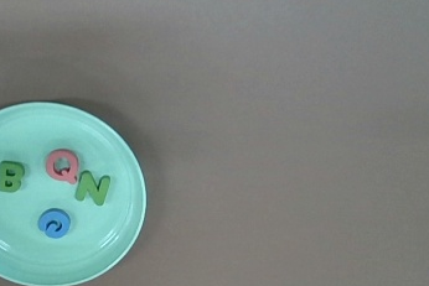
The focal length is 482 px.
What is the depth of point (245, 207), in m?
0.509
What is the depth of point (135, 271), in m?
0.527
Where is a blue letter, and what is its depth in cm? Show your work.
Position in the image: (53, 225)
Edges: (39, 223), (70, 223)
Size in the image = 70 - 39 = 31 px
True size: about 3.2 cm
Depth = focal length * true size / size in the image = 482 * 3.2 / 31 = 49.8 cm
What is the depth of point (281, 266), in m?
0.531
